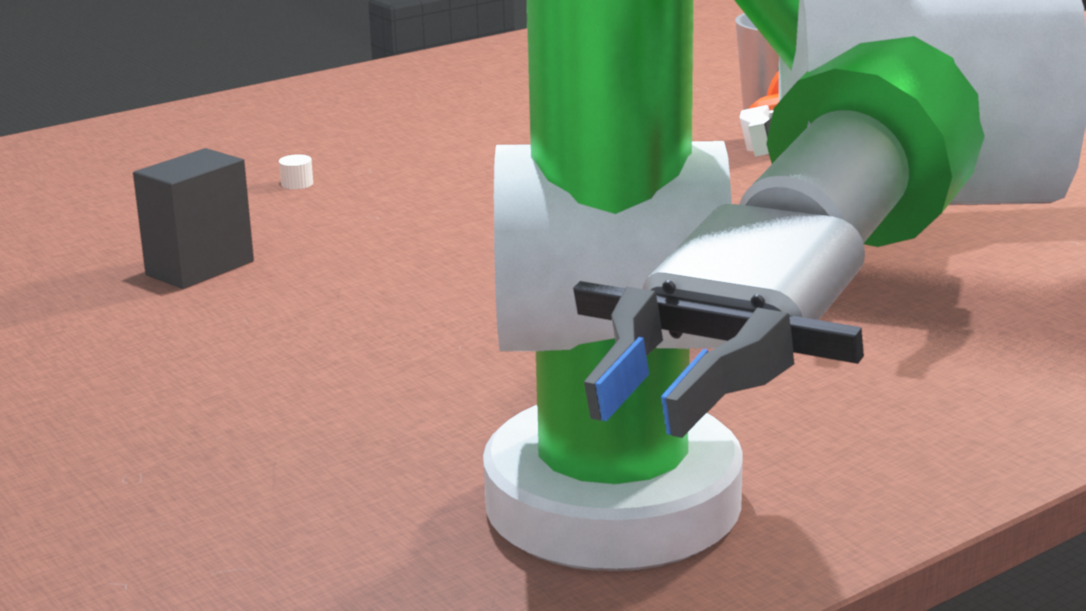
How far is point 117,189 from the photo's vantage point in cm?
136.9

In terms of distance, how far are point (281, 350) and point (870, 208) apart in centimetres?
53.3

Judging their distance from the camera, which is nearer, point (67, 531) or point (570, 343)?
point (570, 343)

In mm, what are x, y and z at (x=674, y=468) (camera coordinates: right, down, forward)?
(65, 81, 865)

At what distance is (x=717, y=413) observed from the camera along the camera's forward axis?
0.995 meters

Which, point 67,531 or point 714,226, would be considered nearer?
point 714,226

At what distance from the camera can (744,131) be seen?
106.9cm

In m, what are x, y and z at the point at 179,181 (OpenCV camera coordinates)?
(-0.241, -0.083, 1.154)

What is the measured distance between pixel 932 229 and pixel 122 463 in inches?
23.90

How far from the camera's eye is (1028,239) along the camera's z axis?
1229 mm

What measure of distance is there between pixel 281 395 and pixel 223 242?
204 millimetres

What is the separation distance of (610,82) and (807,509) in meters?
0.259

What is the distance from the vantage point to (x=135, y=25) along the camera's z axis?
440.6 centimetres

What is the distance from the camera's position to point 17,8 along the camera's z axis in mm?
4593

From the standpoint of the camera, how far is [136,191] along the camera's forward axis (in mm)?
1178

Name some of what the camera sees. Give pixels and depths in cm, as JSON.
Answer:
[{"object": "box", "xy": [194, 217], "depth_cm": 117.1}]

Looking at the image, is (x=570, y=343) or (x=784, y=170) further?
(x=570, y=343)

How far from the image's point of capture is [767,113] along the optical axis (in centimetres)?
107.9
